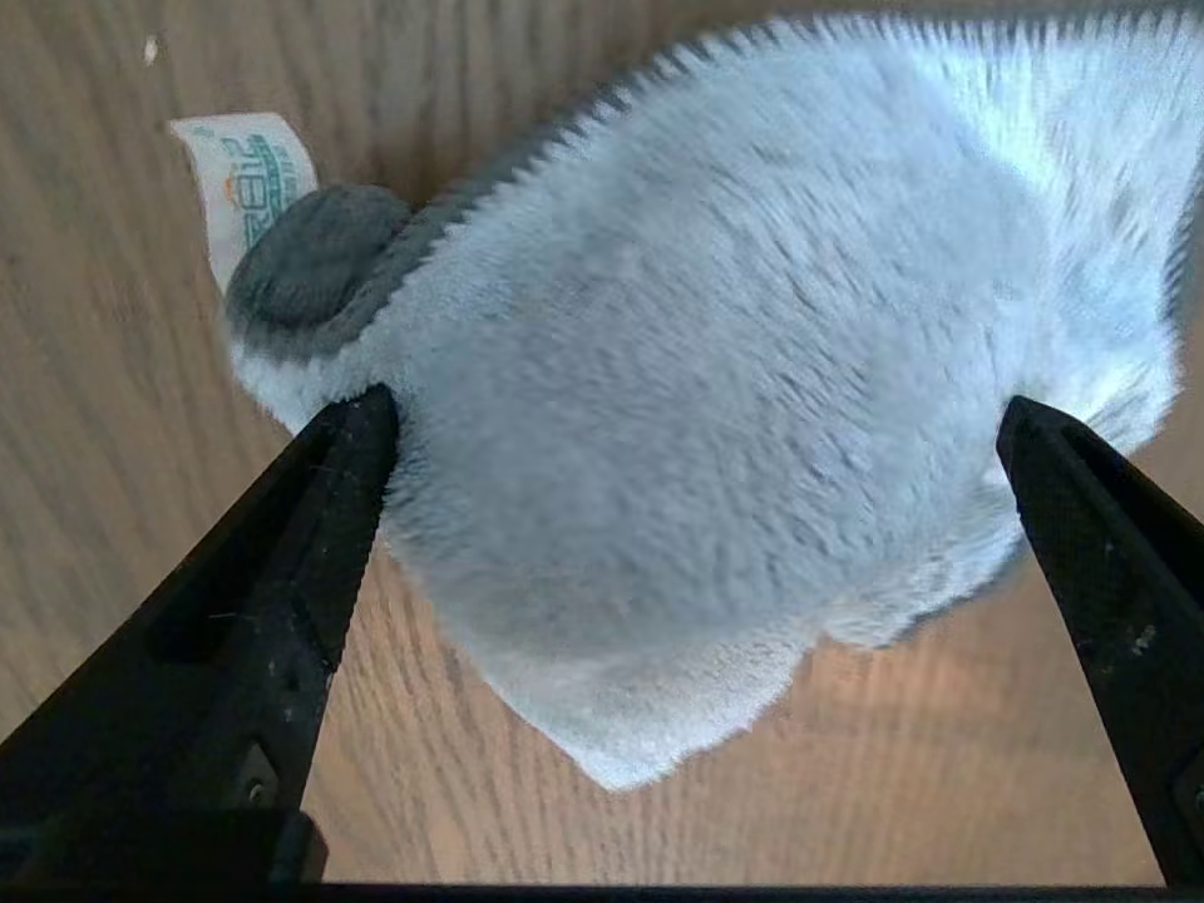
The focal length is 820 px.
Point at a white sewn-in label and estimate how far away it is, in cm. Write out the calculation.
Position in the image: (245, 176)
Edges: (204, 203), (315, 169)
Size in the image = sqrt((315 - 204)^2 + (203 - 169)^2) = 116 px
True size: about 2.0 cm
Depth = focal length * true size / size in the image = 820 * 2.0 / 116 = 14.1 cm
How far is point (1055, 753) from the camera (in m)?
0.217
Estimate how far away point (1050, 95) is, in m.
0.118
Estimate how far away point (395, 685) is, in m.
0.208
